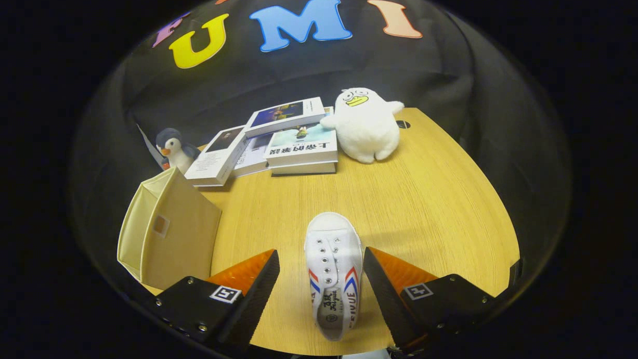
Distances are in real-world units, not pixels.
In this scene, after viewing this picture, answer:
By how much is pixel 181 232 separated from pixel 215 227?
10.8 centimetres

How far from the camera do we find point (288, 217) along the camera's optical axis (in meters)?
0.328

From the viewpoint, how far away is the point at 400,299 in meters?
0.062

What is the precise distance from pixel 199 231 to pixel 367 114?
1.457ft

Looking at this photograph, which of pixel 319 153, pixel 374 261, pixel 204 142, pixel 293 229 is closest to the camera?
pixel 374 261

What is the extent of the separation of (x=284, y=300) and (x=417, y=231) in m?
0.270

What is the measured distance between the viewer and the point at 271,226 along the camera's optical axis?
32.2cm

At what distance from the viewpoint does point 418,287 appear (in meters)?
0.063

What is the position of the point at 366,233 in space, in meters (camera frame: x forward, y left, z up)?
(0.274, -0.082, -0.106)

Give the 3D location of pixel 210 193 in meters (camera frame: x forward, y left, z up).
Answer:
(0.427, 0.316, -0.043)

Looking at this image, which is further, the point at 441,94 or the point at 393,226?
the point at 441,94

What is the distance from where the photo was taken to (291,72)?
536 mm

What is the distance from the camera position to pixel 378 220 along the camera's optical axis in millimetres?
286

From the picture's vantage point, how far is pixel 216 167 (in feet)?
1.297

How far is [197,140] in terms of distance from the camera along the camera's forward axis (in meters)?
0.731

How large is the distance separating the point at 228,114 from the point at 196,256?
2.251ft

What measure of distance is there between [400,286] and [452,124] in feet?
2.621

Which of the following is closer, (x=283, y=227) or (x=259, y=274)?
(x=259, y=274)

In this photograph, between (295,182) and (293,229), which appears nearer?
(293,229)

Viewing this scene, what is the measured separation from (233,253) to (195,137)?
0.780 meters

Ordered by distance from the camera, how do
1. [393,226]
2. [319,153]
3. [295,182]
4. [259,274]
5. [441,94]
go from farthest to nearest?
[441,94]
[295,182]
[319,153]
[393,226]
[259,274]

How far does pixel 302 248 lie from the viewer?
0.910 feet

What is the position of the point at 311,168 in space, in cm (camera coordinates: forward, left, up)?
(38.2, 1.8, 2.9)
